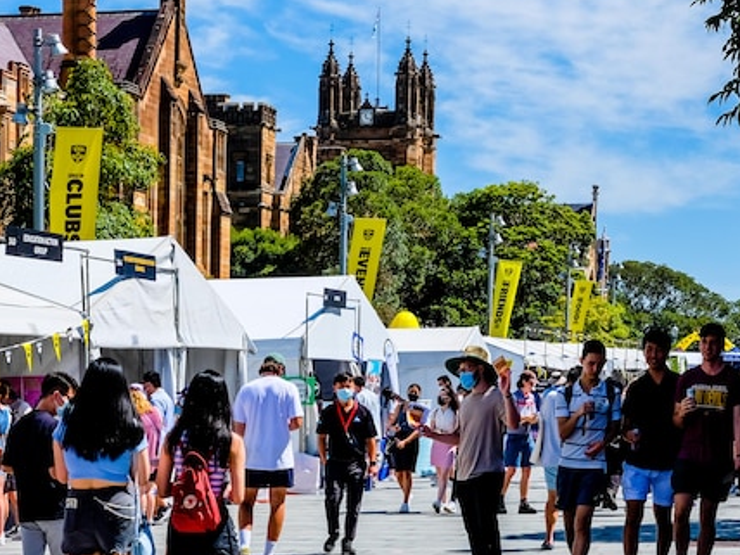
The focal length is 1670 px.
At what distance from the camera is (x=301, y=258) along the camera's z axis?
252 feet

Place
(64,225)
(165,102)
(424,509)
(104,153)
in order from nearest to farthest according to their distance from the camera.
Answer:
(424,509) → (64,225) → (104,153) → (165,102)

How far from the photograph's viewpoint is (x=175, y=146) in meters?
67.6

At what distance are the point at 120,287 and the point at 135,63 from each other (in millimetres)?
48008

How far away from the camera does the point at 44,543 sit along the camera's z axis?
34.4ft

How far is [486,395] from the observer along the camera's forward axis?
12.2m

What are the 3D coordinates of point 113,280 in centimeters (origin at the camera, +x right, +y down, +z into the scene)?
(-328, 4, 2121)

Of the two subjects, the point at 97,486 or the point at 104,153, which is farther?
the point at 104,153

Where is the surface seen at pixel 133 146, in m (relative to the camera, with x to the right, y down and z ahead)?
(-5.33, -2.97, 37.55)

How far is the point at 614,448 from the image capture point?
1437 cm

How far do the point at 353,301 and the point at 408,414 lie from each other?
555cm

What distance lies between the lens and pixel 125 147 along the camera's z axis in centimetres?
3751

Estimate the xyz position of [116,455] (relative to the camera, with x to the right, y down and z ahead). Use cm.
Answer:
(-125, 88, 819)

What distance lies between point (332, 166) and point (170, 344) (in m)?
54.9

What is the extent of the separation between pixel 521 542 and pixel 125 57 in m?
56.9

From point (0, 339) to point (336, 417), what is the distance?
618 cm

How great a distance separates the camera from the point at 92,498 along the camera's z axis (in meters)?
8.18

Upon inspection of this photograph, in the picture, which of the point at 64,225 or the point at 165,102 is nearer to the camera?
the point at 64,225

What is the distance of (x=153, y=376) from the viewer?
696 inches

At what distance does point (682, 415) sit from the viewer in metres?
11.8

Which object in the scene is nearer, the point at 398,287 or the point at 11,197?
the point at 11,197

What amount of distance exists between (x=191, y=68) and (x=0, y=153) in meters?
18.9

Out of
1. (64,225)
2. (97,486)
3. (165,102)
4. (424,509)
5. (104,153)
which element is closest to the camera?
(97,486)
